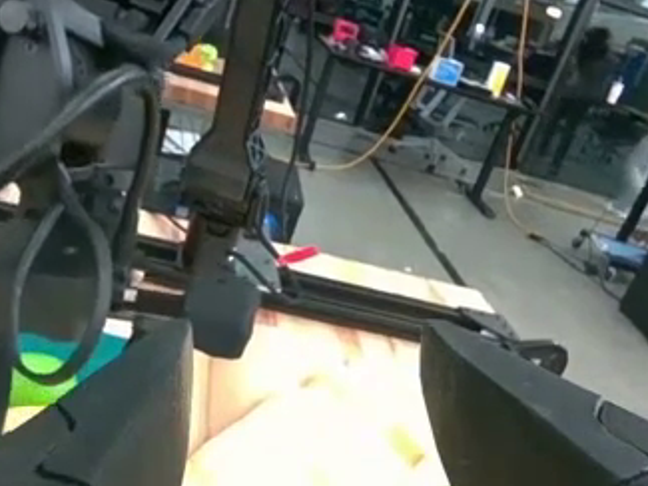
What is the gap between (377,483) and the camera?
0.502 metres

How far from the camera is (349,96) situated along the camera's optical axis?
4.643 m

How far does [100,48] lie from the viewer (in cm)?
26.5

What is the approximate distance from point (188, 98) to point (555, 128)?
13.315 feet

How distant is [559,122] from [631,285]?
1.670 meters

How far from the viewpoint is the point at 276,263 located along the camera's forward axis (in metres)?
0.740

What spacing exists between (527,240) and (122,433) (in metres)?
4.483

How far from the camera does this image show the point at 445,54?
175.91 inches

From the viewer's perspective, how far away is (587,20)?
15.307 feet

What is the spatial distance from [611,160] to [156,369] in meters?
5.432

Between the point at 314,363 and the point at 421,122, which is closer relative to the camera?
the point at 314,363

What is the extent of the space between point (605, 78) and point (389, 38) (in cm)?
159.4

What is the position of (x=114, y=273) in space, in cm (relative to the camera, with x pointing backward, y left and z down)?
(-29.4, 9.7, 1.4)

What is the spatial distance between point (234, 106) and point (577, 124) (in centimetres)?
479.3

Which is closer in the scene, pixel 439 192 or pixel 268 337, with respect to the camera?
pixel 268 337

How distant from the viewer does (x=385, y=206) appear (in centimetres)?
404.0

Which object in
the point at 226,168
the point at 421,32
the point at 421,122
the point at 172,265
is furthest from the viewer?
the point at 421,122

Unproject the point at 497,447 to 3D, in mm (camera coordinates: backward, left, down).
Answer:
(-85, -22, 26)

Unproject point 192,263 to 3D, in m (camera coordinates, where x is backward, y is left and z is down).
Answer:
(-0.682, 0.141, 0.022)

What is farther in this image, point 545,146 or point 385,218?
point 545,146

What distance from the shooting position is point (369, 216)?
3.737m

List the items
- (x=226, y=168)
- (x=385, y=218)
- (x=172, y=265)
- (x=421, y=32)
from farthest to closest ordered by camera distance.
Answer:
1. (x=421, y=32)
2. (x=385, y=218)
3. (x=172, y=265)
4. (x=226, y=168)

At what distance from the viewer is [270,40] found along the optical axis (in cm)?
55.8
